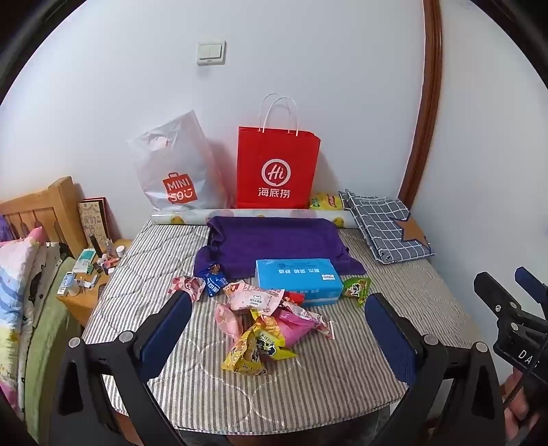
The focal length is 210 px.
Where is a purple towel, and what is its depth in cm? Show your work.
Position in the image: (238, 240)
Endpoints: (201, 247), (348, 250)
Span in pixels = sqrt((348 - 201)^2 + (250 - 247)^2) = 147 px
True span ≈ 34.8 cm
Distance from the camera = focal length * true span / span in pixels = 210 * 34.8 / 147 = 49.7 cm
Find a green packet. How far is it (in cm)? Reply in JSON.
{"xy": [355, 287], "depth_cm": 39.0}
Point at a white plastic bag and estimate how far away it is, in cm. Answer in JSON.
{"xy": [177, 174], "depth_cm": 52.0}
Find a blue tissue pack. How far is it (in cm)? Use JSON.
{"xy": [314, 278], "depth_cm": 37.9}
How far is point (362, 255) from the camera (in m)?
0.558
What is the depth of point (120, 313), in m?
0.300
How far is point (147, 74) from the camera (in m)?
0.434
